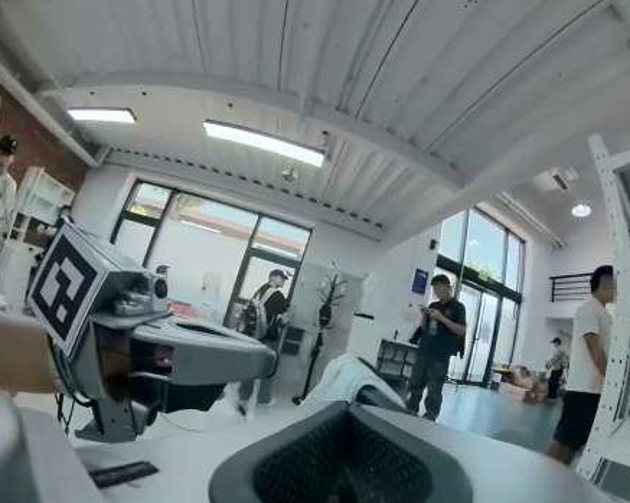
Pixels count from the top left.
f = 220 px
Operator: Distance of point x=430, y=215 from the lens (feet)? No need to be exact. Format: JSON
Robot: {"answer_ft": 8}
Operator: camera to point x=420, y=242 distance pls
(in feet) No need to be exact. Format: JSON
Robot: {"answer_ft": 13}
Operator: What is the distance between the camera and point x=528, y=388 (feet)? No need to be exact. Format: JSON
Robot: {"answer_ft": 10}
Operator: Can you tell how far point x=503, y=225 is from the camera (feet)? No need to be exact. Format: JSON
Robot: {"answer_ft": 16}
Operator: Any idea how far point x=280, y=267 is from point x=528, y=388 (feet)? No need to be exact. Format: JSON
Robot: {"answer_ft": 21}
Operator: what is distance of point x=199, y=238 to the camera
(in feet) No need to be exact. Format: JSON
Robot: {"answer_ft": 12}
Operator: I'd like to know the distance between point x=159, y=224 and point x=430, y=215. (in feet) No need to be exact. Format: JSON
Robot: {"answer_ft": 14}
